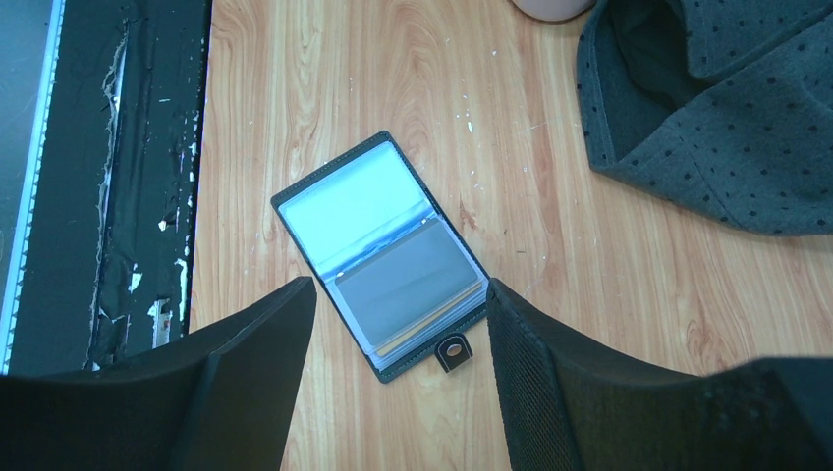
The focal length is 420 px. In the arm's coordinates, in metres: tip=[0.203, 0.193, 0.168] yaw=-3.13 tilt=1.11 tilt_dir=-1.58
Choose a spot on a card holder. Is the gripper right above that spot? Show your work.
Card holder: pixel (400, 274)
Going straight down, the gripper lands at: (397, 312)
Gap right in the picture: about 0.002 m
Gap up in the picture: about 0.026 m
Picture right, in the arm's axes = (cos(yaw), sin(yaw)) = (cos(-3.13), sin(-3.13)) = (-1.000, -0.012)
Picture up, in the arm's axes = (-sin(yaw), cos(yaw)) = (0.012, -1.000)
Move = gap right * picture right + gap up * picture up = 0.002 * (-1.000, -0.012) + 0.026 * (0.012, -1.000) = (-0.002, -0.026) m
Goal = tip + move = (0.203, 0.193) + (-0.002, -0.026) = (0.201, 0.167) m
Distance to move = sqrt((-0.002)^2 + (-0.026)^2) = 0.026 m
Lined up (within 0.02 m)? 0.026 >= 0.02, so no
